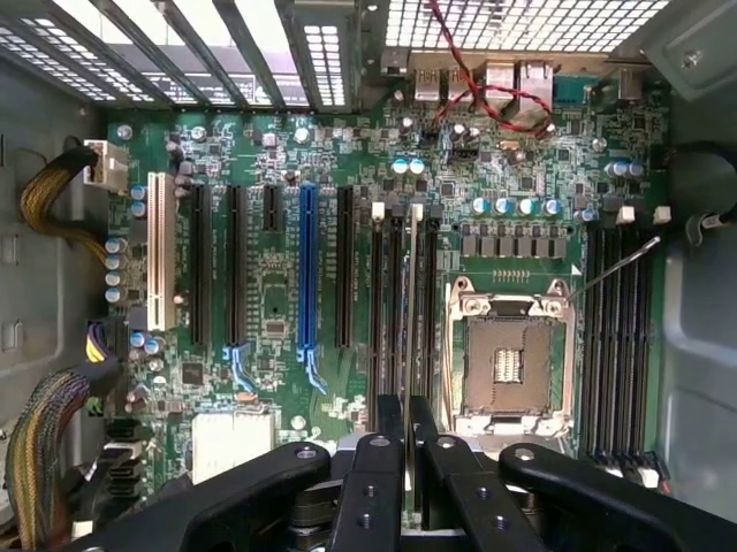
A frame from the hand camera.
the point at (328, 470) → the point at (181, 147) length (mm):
217
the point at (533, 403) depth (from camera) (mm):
264
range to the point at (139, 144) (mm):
256
